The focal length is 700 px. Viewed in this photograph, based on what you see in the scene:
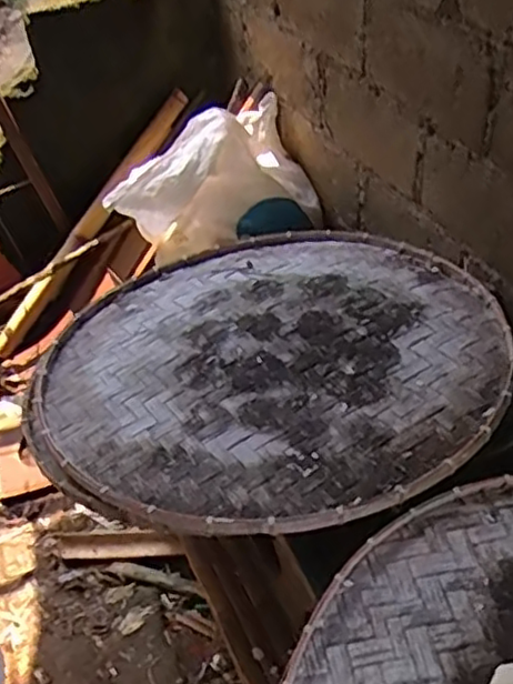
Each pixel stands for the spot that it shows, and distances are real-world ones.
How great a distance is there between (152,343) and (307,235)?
411 mm

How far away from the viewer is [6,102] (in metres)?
1.646

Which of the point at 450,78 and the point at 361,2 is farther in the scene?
the point at 361,2

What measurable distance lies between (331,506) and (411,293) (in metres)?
0.443

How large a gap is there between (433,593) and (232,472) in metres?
0.280

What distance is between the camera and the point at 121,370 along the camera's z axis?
1053 mm

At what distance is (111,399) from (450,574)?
0.518m

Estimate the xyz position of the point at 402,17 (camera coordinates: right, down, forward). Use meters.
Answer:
(0.229, -0.506, 1.128)

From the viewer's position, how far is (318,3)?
1326 millimetres

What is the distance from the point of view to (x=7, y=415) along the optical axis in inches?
67.86

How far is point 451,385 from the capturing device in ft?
3.187

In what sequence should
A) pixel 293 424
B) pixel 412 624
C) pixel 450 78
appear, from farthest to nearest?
1. pixel 450 78
2. pixel 293 424
3. pixel 412 624

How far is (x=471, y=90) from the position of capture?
106.2cm

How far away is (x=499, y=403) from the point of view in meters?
0.929

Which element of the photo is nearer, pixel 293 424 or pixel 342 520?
pixel 342 520

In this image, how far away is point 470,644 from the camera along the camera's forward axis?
2.401 feet

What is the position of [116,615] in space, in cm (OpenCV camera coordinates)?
(-28.6, 55.8, 141.2)

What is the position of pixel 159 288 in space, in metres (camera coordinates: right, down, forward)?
(-0.171, -0.093, 1.253)

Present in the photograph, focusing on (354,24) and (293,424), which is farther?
(354,24)

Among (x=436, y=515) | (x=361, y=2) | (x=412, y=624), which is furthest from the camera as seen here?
(x=361, y=2)

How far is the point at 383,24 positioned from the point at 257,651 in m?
1.003

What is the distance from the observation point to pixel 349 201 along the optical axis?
1502 mm

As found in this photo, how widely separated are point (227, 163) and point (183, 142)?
9.9cm
